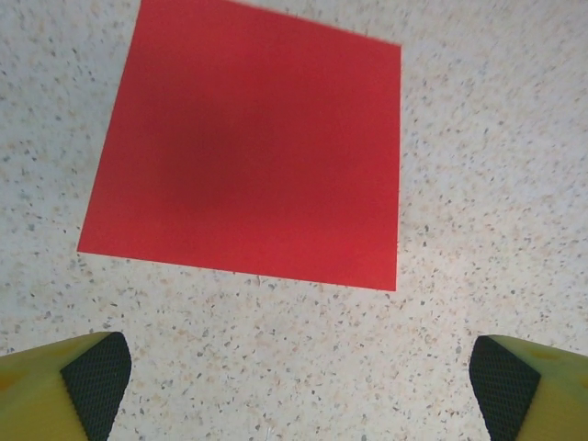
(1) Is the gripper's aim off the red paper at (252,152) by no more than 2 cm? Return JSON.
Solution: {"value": false}
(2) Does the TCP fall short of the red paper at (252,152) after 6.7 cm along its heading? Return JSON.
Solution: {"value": true}
